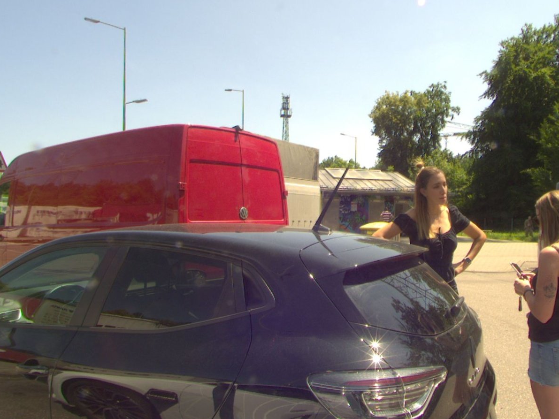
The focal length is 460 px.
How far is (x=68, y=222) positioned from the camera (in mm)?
6451

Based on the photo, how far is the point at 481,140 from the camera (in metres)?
49.6

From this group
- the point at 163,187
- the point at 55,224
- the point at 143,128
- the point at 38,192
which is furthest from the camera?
the point at 38,192

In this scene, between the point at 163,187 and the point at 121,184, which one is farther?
the point at 121,184

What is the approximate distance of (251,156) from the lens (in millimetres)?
5747

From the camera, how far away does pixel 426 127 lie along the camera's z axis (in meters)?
61.3

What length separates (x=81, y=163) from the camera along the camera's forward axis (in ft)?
20.9

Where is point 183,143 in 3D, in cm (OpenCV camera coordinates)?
(-102, -68, 508)

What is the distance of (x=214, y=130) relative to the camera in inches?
212

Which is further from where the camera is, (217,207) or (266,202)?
(266,202)

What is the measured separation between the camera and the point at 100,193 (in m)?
5.96

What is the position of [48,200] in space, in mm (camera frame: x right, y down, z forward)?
(-3274, -120, 6895)

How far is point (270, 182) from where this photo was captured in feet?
19.7

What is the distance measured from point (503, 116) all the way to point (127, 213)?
50381mm

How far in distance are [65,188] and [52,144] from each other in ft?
2.97

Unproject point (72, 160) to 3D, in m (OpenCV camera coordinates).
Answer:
(-2.81, -0.64, 6.58)

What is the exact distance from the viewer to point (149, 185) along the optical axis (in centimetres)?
537

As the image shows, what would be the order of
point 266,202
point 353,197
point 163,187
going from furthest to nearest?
point 353,197 → point 266,202 → point 163,187

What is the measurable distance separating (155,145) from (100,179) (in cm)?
111

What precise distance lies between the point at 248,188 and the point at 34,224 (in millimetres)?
3547

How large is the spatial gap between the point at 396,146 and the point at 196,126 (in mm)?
61615

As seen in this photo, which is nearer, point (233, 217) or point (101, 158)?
point (233, 217)

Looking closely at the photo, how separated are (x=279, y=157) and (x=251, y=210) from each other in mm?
920
